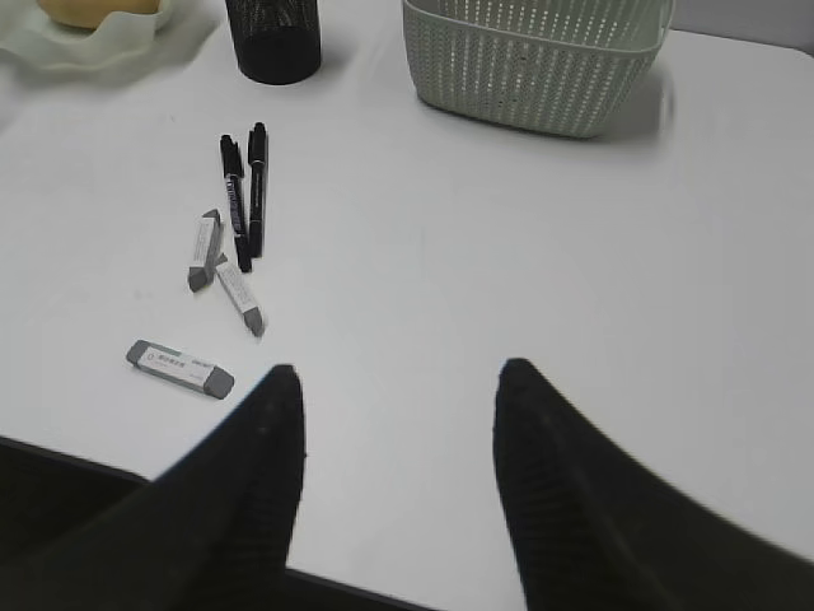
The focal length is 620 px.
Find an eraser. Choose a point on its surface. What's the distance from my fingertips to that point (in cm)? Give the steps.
Where the fingertips would meet: pixel (404, 413), depth ≈ 12.1 cm
Eraser: pixel (162, 362), depth ≈ 36.5 cm
Ahead = object depth - fingertip depth = 36.5 - 12.1 = 24.4 cm
Right of the fingertips ≈ -14.3 cm
Down from the fingertips ≈ 2.1 cm
Total distance = sqrt(ahead^2 + right^2 + down^2) = sqrt(24.4^2 + (-14.3)^2 + 2.1^2) = 28.4 cm
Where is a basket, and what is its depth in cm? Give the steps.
Position in the image: (550, 66)
Opposite edges: (410, 68), (648, 68)
Apparent span = 648 - 410 = 238 px
Physical span ≈ 18.0 cm
Distance = focal length * physical span / apparent span = 620 * 18.0 / 238 = 46.9 cm
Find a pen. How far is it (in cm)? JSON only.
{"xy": [233, 166], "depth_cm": 46.8}
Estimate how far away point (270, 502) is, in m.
0.09
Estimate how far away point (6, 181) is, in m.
0.46
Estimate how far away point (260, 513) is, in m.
0.09
